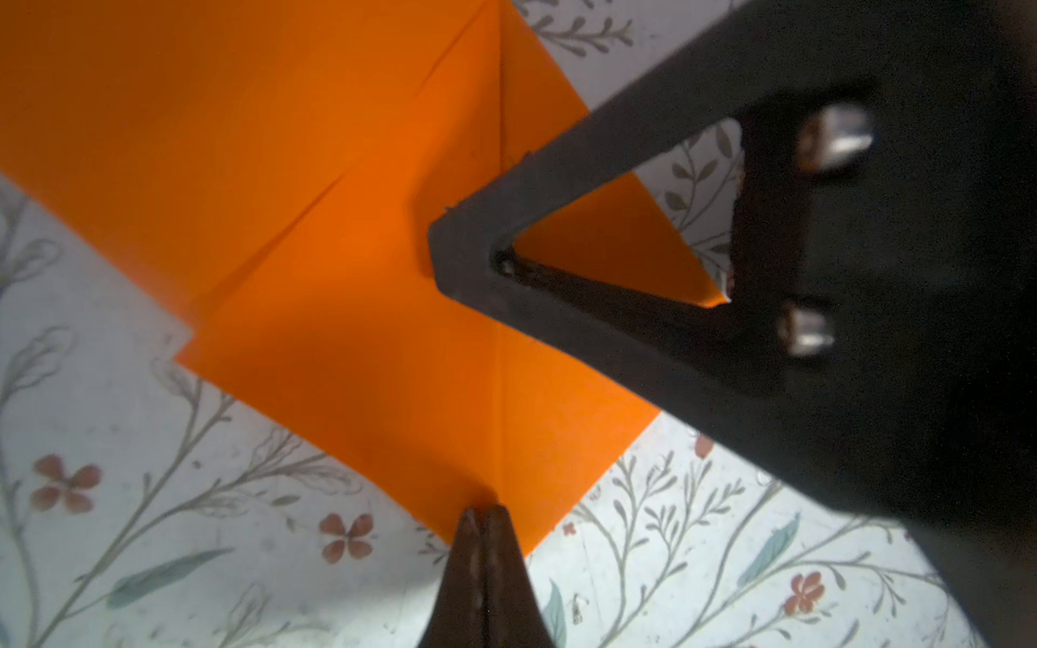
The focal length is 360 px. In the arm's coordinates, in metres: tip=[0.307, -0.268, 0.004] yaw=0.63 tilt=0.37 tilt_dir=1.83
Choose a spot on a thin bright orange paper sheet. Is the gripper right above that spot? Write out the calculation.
Thin bright orange paper sheet: pixel (470, 417)
Going straight down, the gripper lands at: (482, 520)
Offset right in the picture ≈ -0.004 m
Offset up in the picture ≈ 0.027 m
Picture right, in the arm's axes = (cos(yaw), sin(yaw)) = (cos(0.63), sin(0.63)) = (0.808, 0.589)
Picture up, in the arm's axes = (-sin(yaw), cos(yaw)) = (-0.589, 0.808)
Move = offset right · picture right + offset up · picture up = -0.004 · (0.808, 0.589) + 0.027 · (-0.589, 0.808) = (-0.019, 0.019) m
Target = tip + move = (0.307, -0.268) + (-0.019, 0.019) = (0.288, -0.249) m
Length of the move = √((-0.019)² + 0.019²) = 0.027 m
Lined up (within 0.02 m)? 0.027 ≥ 0.02, so no
